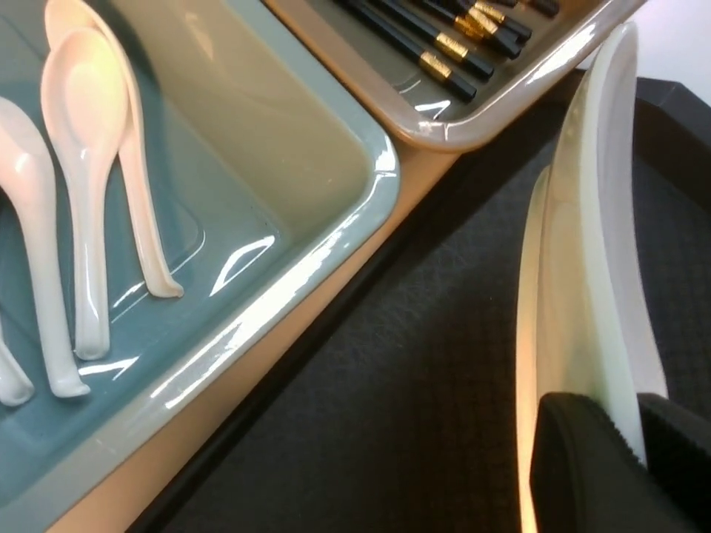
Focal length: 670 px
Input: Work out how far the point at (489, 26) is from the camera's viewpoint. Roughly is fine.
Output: Approx. 0.41 m
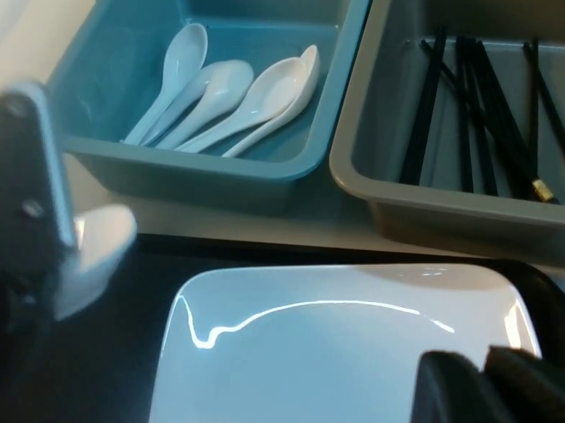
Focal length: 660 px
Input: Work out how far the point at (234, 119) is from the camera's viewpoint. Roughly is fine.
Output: Approx. 0.58 m
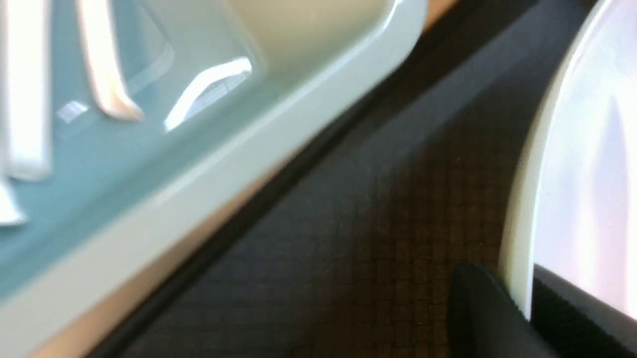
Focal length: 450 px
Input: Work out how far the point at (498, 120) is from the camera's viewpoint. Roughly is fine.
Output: Approx. 0.26 m
